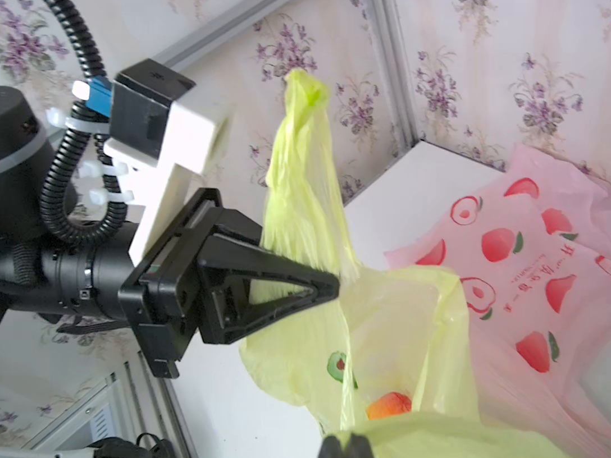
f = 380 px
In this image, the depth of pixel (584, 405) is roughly 408 mm.
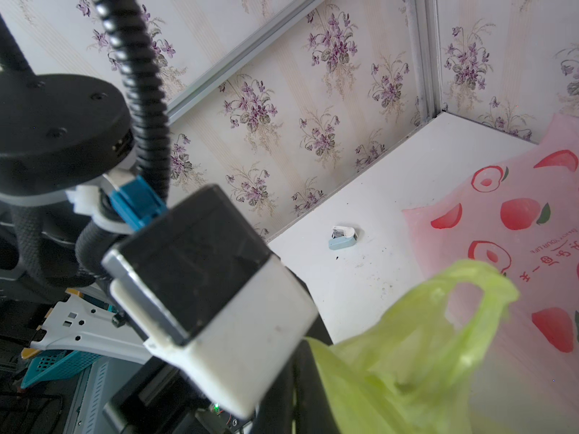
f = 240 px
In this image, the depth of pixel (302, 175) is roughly 705 mm.
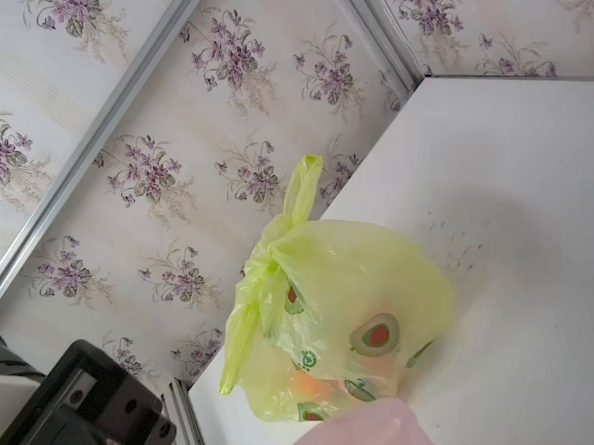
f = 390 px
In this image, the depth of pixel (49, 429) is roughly 125 mm.
